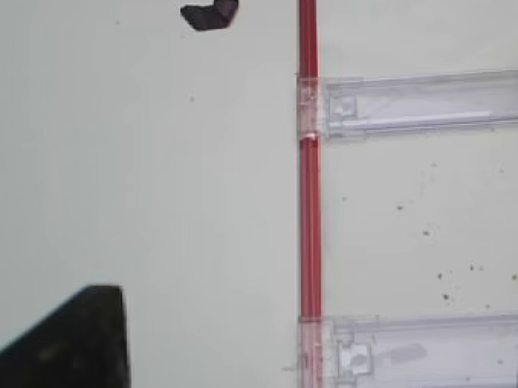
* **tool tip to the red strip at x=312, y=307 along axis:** 17.3 cm
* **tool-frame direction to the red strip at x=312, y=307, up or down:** down
